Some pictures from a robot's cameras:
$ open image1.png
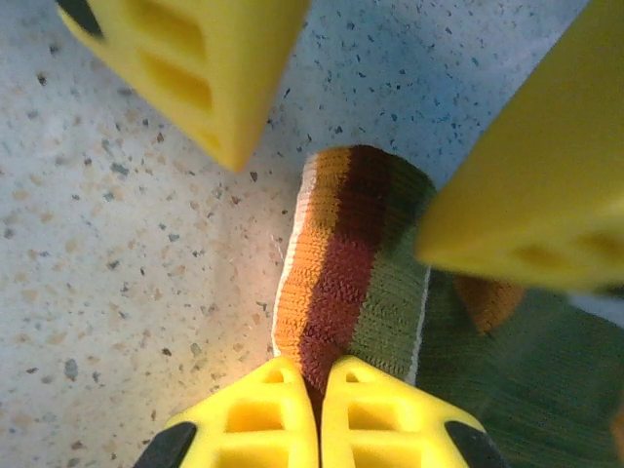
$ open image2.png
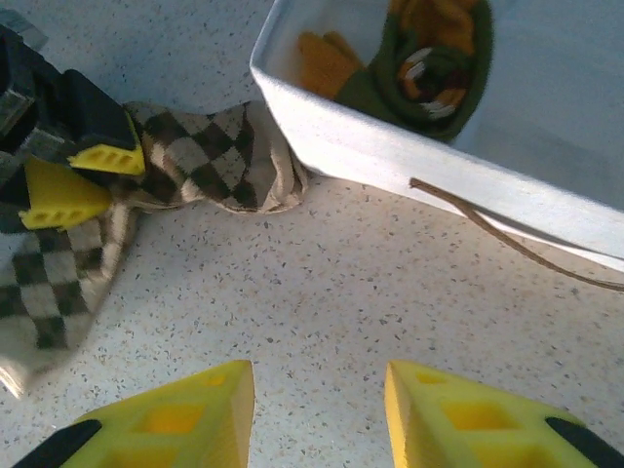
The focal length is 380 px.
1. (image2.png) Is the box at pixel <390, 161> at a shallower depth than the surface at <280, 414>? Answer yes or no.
yes
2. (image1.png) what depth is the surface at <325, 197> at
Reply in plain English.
Looks like 99 millimeters.
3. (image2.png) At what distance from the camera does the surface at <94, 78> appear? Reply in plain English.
Roughly 306 millimeters from the viewpoint.
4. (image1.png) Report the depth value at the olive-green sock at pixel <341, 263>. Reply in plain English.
The depth is 94 millimeters.
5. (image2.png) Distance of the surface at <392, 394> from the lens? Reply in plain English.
Close to 85 millimeters.
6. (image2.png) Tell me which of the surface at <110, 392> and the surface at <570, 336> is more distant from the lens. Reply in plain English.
The surface at <110, 392> is deeper.
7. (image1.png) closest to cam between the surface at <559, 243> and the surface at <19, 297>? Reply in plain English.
Going with the surface at <559, 243>.
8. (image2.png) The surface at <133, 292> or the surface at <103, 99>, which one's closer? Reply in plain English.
The surface at <103, 99> is nearer the lens.
